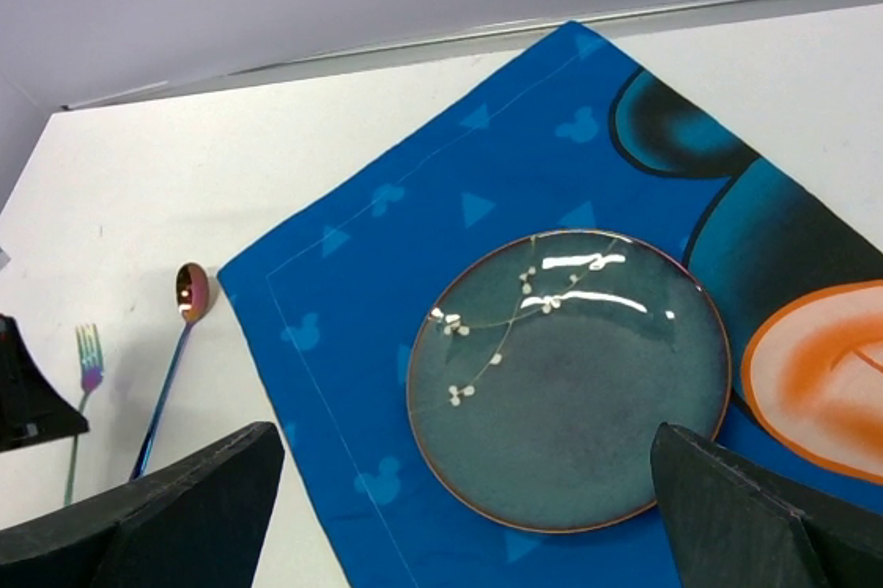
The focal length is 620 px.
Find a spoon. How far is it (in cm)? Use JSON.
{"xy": [192, 280], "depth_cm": 56.5}
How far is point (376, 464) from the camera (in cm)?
45.0
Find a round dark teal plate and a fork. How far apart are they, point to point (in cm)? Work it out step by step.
Round dark teal plate: at (578, 338), depth ≈ 43.2 cm
Fork: at (92, 354), depth ≈ 60.3 cm
Difference across the image ≈ 44.4 cm
Depth difference = 60.3 - 43.2 = 17.1 cm
Total distance = sqrt(difference across the image^2 + depth difference^2) = sqrt(44.4^2 + 17.1^2) = 47.6 cm
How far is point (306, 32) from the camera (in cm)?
66.1
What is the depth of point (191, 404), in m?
0.537
